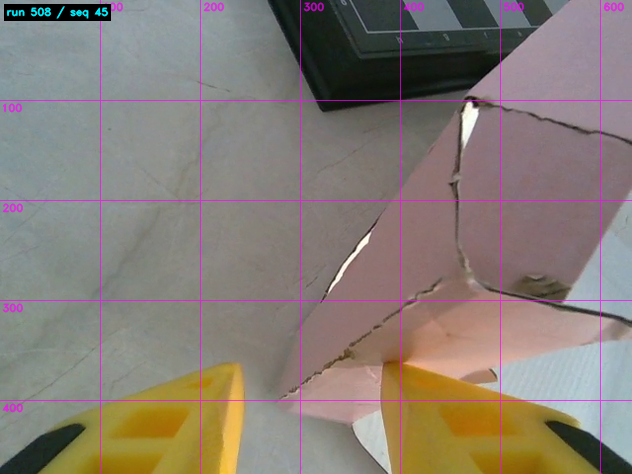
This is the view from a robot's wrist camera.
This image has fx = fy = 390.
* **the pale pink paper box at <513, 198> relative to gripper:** 3.5 cm to the right / 4.9 cm up / 0.5 cm back.
